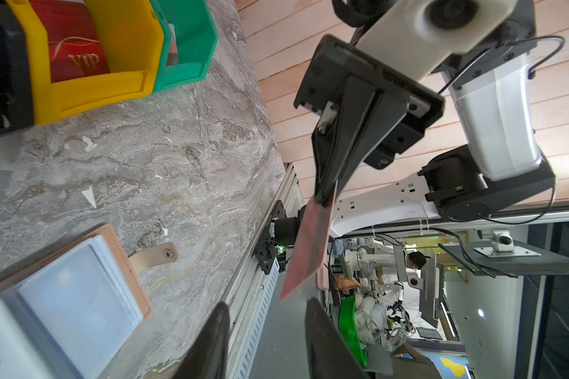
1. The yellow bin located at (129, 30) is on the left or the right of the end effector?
Easy: left.
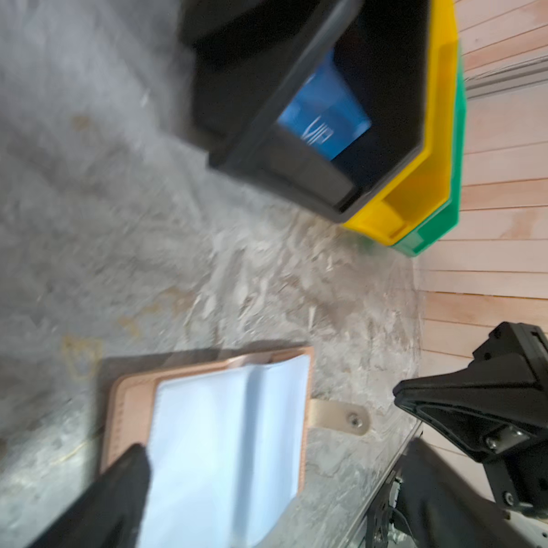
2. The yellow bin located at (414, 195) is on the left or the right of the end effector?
Easy: right.
